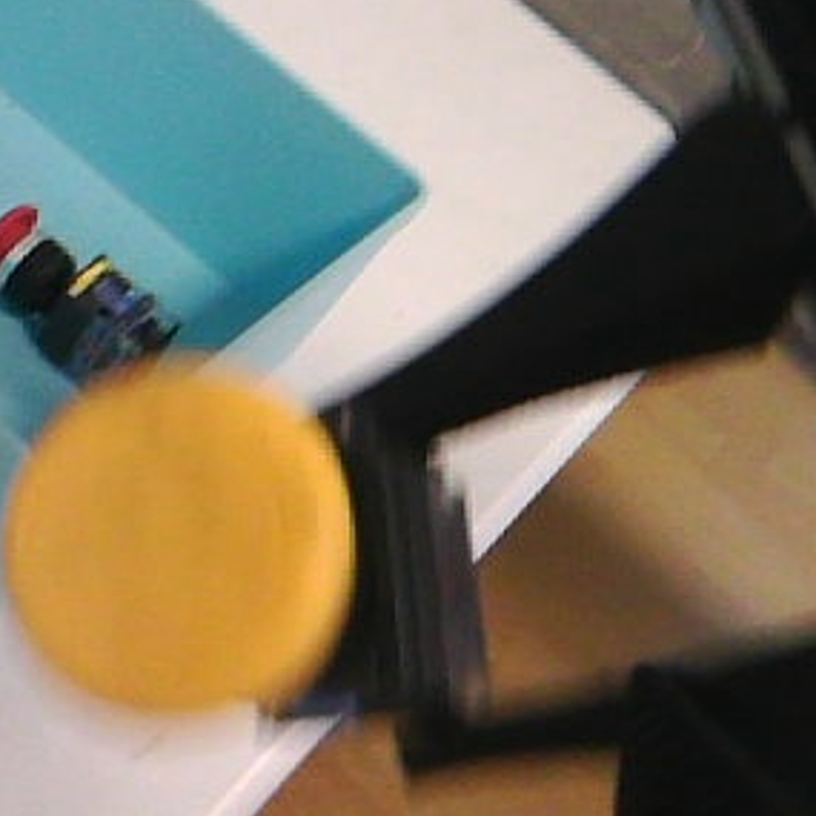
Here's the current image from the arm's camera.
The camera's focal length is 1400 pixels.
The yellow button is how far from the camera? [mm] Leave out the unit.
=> 135
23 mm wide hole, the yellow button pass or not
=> no
